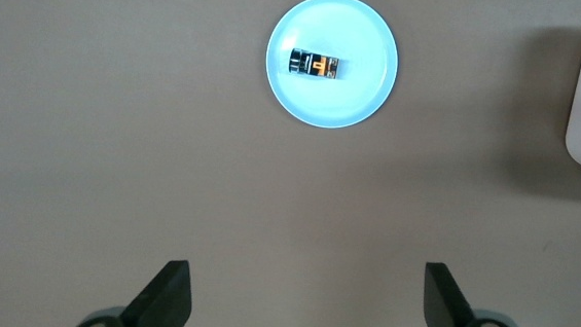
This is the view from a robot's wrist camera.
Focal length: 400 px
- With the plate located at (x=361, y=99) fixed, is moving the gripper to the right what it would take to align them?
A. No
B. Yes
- B
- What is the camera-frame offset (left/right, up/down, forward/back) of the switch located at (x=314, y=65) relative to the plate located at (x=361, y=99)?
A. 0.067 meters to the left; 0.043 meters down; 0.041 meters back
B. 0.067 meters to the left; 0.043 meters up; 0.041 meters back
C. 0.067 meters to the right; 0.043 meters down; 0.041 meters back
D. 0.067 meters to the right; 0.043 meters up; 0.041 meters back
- B
